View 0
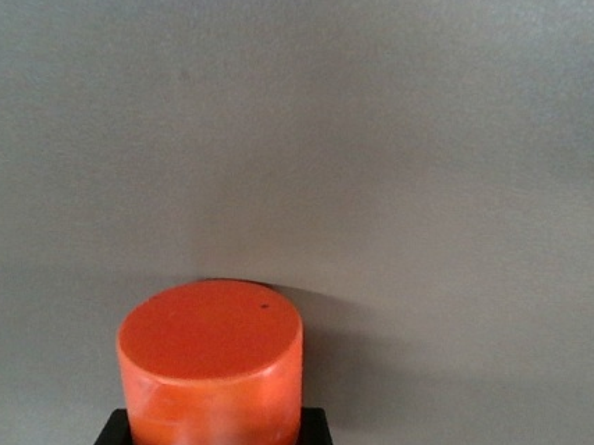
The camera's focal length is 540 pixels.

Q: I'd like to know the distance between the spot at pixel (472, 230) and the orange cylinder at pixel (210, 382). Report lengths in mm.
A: 73
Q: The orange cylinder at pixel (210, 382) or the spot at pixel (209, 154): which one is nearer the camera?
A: orange cylinder at pixel (210, 382)
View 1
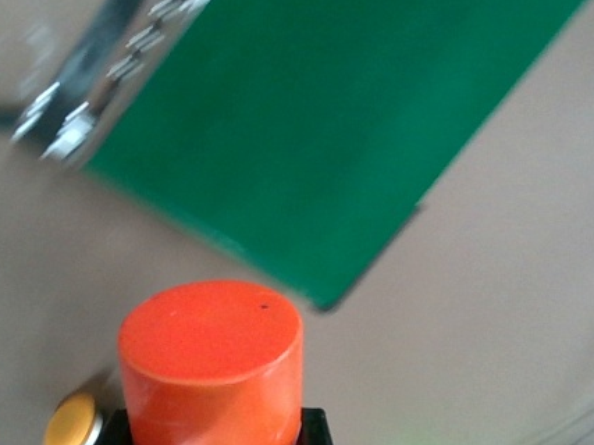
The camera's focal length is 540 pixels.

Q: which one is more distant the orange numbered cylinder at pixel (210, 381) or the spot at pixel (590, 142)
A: spot at pixel (590, 142)
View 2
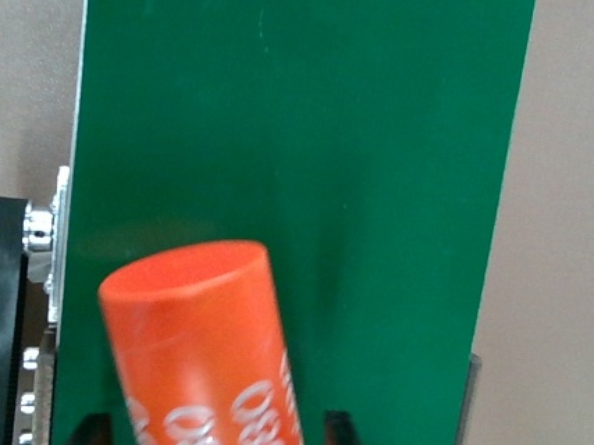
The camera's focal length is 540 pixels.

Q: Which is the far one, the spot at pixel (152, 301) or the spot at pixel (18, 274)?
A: spot at pixel (18, 274)
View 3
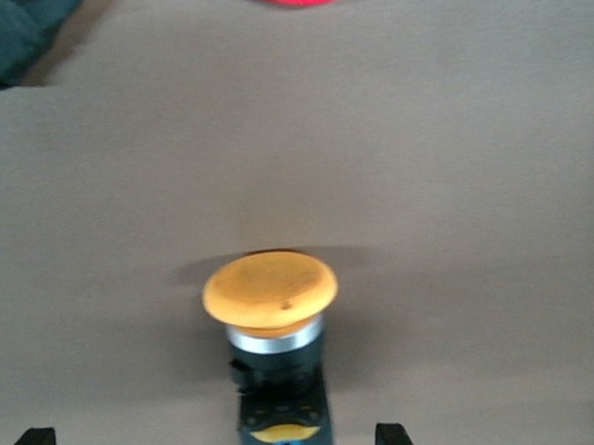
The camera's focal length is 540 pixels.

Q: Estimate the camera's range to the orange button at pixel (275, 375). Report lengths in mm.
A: 160
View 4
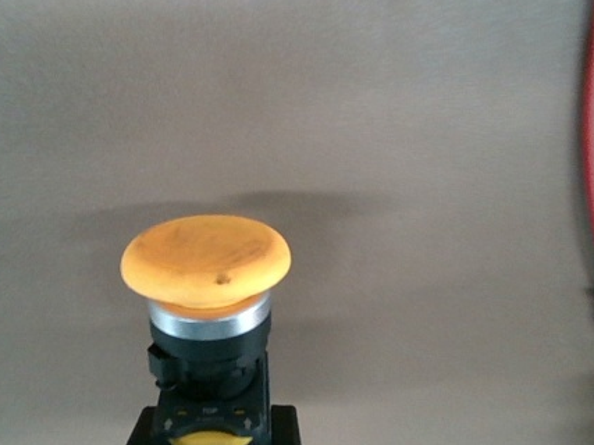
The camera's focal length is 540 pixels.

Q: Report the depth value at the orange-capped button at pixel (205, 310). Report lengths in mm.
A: 119
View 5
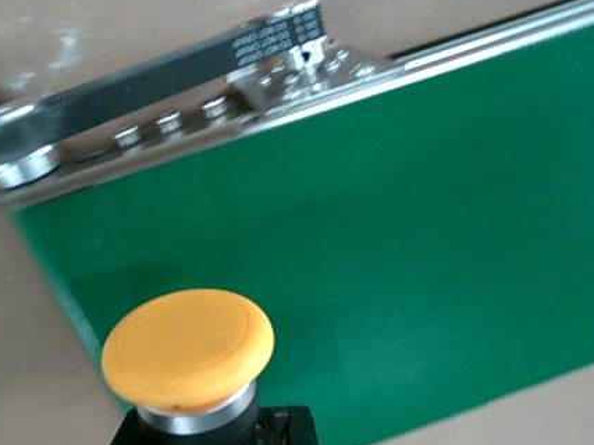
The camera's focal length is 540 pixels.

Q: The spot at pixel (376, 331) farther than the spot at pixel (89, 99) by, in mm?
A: 49
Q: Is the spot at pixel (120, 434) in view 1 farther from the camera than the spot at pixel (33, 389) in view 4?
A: no
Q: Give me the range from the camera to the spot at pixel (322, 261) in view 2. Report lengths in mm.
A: 182
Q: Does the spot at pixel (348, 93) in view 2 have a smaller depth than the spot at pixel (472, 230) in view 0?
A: no
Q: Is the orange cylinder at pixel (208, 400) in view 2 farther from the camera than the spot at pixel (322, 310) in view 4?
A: no
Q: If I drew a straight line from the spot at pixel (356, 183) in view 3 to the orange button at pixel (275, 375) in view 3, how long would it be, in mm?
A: 63
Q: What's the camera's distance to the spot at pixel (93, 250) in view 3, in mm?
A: 171
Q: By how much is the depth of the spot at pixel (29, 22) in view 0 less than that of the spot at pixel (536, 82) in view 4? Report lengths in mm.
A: 28
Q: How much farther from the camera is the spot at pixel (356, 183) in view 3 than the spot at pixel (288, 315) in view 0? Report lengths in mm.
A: 36
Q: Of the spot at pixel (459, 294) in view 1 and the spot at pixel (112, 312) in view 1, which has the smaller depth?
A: spot at pixel (112, 312) in view 1
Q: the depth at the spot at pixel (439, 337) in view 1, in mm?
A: 446
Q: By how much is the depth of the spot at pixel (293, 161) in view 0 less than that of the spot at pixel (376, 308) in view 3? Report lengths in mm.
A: 53
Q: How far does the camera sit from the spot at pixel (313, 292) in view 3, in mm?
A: 156
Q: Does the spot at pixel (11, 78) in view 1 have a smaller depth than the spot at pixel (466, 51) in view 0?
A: no
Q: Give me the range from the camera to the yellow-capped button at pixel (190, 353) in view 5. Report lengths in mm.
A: 113
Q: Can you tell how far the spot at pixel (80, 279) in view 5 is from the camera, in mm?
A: 173
